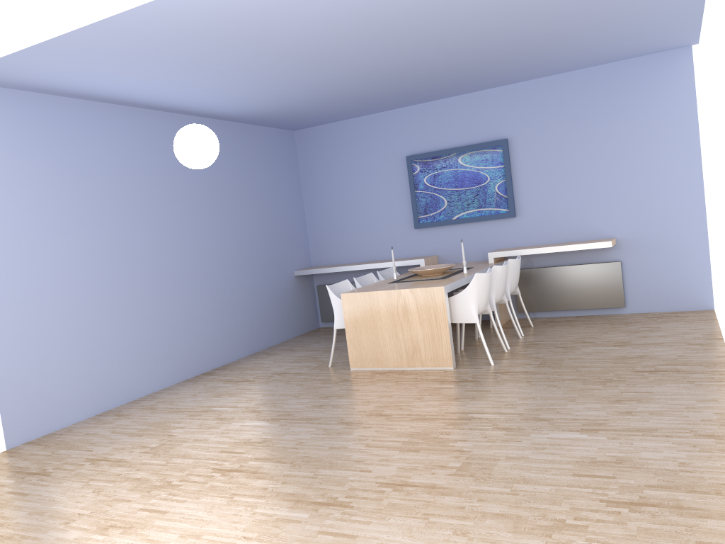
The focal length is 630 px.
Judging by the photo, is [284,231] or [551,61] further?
[284,231]

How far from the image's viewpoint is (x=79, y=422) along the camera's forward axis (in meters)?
5.15

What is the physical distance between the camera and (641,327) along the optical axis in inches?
240

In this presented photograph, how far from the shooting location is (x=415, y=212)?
776 centimetres

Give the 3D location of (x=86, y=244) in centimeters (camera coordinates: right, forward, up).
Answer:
(-236, 537, 23)

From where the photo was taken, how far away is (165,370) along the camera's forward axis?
6.06 m

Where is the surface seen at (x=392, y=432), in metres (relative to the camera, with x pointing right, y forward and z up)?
(0.19, 3.94, -1.01)

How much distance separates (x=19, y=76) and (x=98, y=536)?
11.0ft

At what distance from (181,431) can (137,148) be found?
285 cm

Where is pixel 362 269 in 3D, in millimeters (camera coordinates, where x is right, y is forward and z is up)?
(-4, 7754, 31)

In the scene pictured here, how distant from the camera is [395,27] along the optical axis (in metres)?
4.53

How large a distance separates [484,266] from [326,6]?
3.56 m

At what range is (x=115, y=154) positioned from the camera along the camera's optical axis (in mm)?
5724

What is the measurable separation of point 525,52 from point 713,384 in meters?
3.29

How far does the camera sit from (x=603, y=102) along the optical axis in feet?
22.1

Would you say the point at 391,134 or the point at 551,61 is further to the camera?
the point at 391,134

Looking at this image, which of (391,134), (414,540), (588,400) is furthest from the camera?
(391,134)

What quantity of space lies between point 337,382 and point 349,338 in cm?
52

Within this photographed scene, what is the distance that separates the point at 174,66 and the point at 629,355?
4270mm

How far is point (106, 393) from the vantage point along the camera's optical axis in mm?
5437

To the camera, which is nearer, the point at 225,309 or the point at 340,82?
the point at 340,82

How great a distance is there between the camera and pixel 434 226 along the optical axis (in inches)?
302

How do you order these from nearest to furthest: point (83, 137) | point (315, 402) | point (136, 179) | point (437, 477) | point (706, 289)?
point (437, 477) → point (315, 402) → point (83, 137) → point (136, 179) → point (706, 289)
